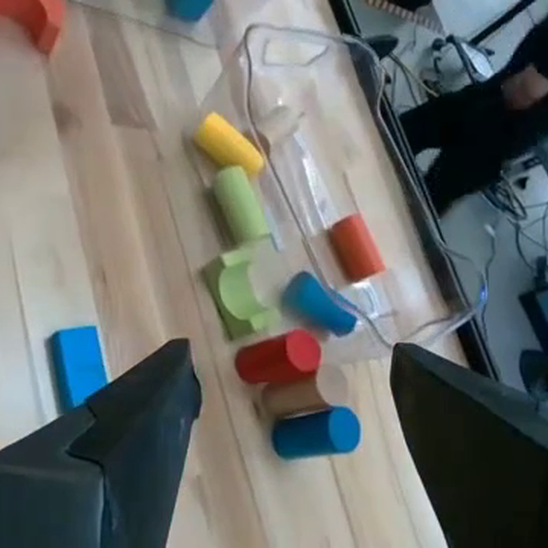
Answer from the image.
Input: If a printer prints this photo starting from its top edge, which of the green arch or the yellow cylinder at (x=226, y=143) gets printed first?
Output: the yellow cylinder
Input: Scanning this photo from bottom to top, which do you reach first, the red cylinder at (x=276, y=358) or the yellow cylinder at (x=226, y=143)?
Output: the red cylinder
